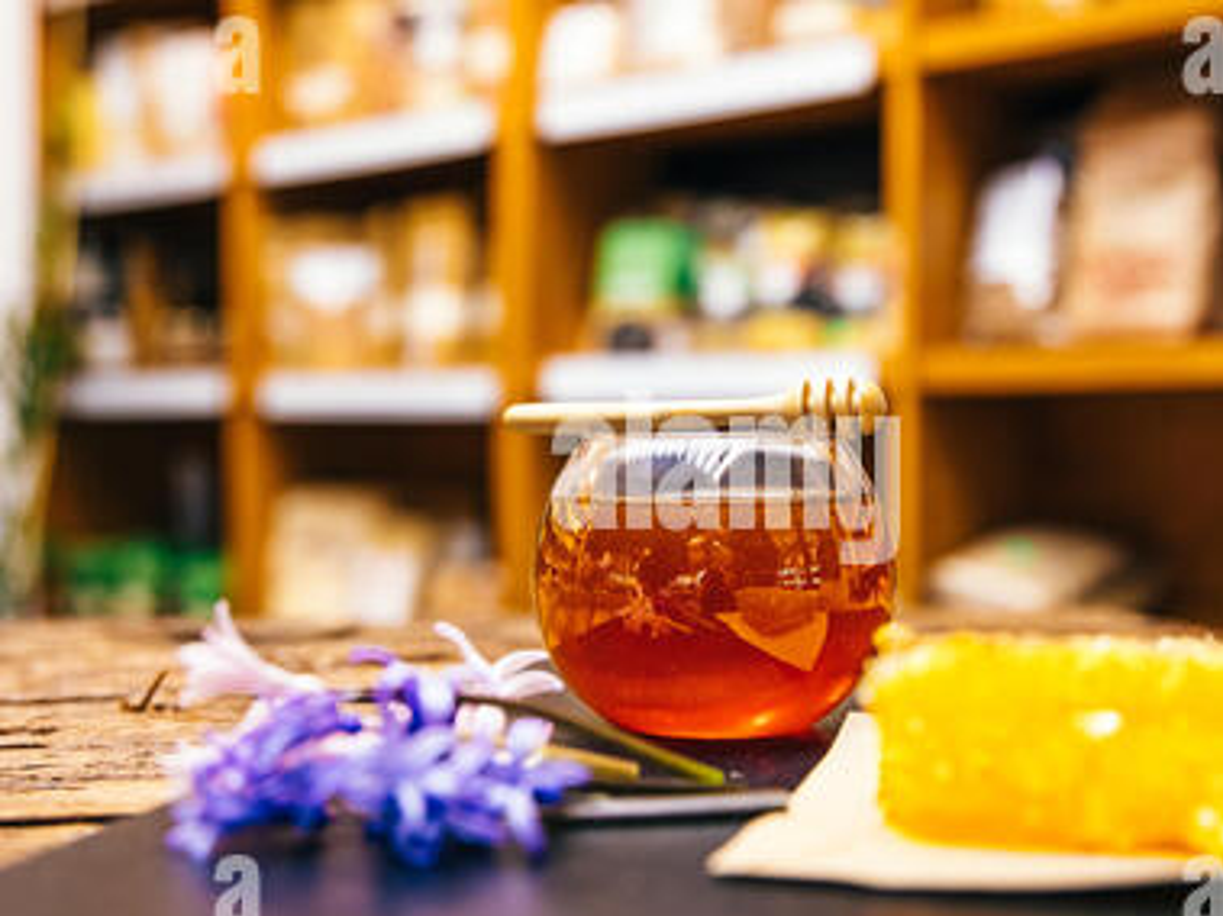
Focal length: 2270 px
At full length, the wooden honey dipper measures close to 3.9 in.
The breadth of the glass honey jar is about 3.7 in.
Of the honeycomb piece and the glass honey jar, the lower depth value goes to the honeycomb piece.
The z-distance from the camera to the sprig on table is 20.1 in.
